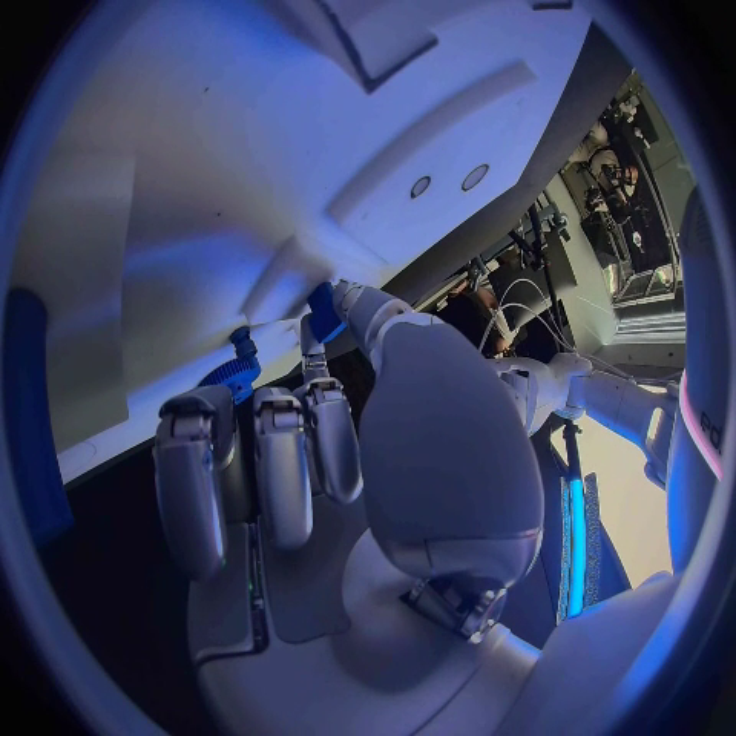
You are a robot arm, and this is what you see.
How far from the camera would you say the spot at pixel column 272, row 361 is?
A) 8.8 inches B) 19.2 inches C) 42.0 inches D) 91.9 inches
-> A) 8.8 inches
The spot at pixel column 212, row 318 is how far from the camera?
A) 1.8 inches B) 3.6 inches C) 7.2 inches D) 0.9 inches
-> B) 3.6 inches
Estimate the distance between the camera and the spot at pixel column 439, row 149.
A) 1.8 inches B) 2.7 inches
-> B) 2.7 inches
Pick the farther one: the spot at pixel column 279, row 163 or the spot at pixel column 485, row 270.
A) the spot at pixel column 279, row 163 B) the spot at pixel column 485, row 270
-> B) the spot at pixel column 485, row 270
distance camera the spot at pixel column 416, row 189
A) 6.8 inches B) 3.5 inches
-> B) 3.5 inches
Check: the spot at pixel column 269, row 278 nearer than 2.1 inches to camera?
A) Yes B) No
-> B) No
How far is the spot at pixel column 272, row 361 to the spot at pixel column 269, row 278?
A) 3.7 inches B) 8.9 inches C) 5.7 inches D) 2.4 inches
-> C) 5.7 inches
